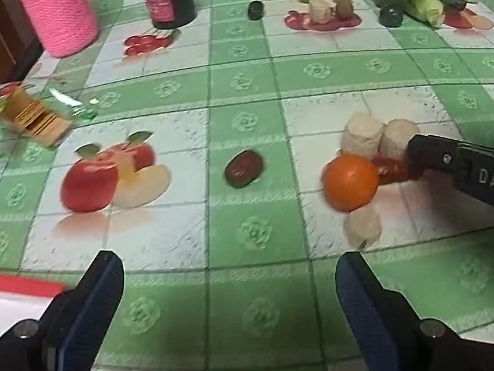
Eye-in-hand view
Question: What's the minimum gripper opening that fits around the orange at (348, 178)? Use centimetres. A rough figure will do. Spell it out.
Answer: Three centimetres.

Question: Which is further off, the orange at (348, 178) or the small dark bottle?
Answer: The small dark bottle.

